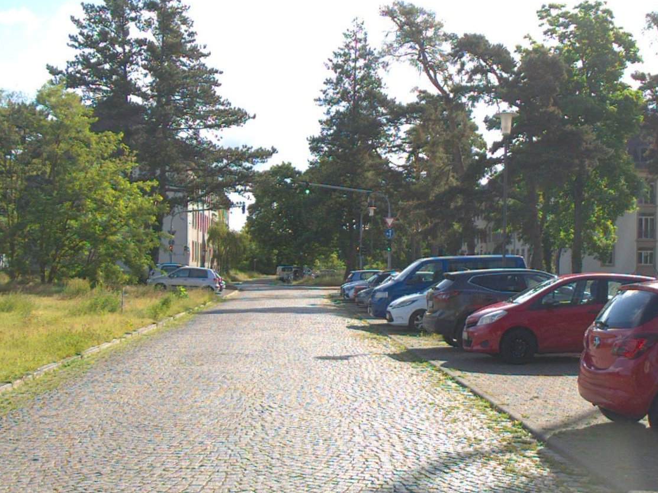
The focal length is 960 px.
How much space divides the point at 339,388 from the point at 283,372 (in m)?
1.99

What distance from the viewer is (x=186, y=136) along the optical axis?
2856 inches

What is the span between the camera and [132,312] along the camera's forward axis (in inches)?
1061

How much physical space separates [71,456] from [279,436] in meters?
1.78

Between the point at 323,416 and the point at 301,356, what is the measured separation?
6.73 metres

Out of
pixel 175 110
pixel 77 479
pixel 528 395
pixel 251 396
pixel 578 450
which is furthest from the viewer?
pixel 175 110

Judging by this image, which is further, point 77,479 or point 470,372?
point 470,372

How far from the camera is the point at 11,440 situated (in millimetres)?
8564

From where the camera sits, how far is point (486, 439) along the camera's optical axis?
8.82 meters

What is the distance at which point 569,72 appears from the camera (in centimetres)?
6331

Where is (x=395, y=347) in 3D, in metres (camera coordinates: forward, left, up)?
(19.75, -1.39, -2.00)

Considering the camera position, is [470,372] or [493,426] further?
[470,372]

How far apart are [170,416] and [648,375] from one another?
4.60 m

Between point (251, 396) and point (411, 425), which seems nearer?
point (411, 425)

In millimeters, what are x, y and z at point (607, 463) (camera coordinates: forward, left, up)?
(7696, -2266, -1681)

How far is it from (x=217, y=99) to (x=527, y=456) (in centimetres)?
6445

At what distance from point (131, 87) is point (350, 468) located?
62505 millimetres

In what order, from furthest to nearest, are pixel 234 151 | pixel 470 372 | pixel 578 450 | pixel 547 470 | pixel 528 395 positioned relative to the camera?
pixel 234 151 > pixel 470 372 > pixel 528 395 > pixel 578 450 > pixel 547 470

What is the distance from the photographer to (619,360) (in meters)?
8.94

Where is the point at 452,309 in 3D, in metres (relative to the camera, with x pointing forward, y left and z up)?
(18.87, -2.44, -1.18)

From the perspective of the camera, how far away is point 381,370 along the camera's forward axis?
47.5 feet

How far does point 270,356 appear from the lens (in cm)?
1636

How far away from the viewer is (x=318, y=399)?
10850 millimetres
